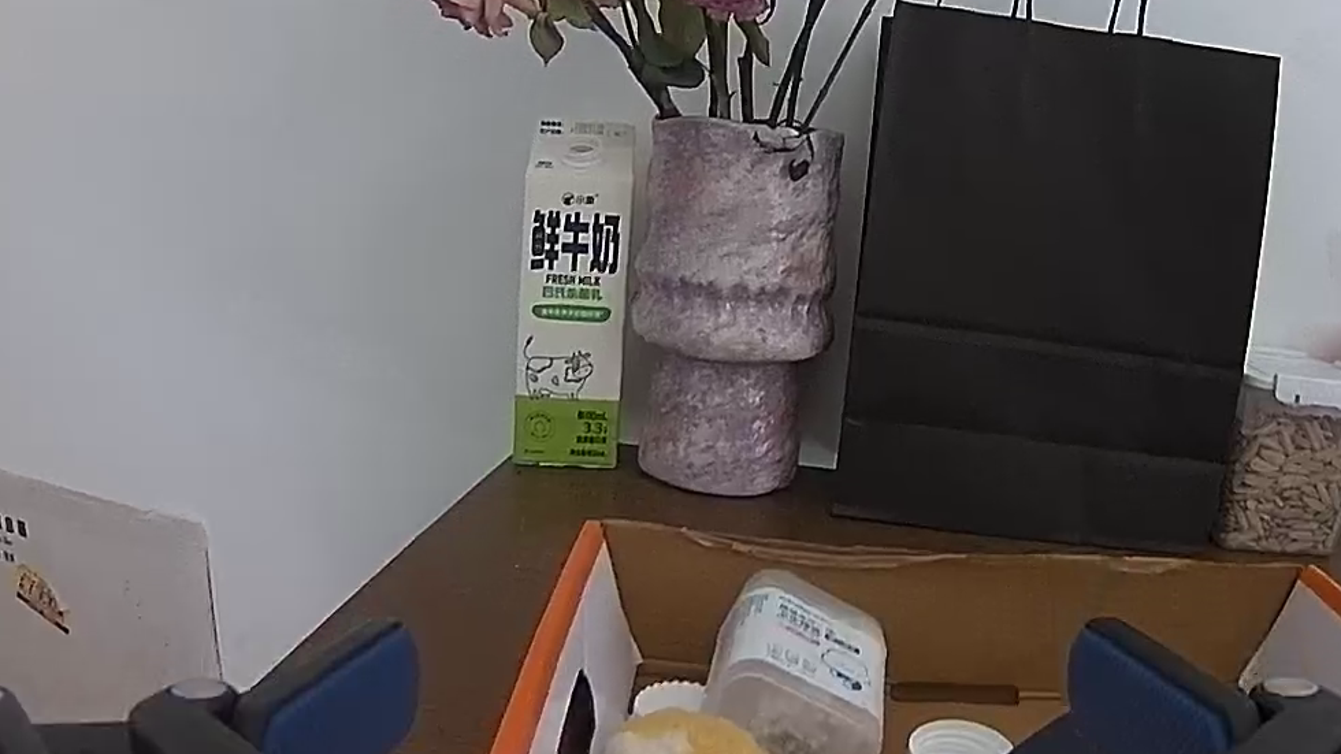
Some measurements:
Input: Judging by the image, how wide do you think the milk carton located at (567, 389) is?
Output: approx. 70 mm
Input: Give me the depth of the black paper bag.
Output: approx. 612 mm
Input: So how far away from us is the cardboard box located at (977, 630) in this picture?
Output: approx. 435 mm
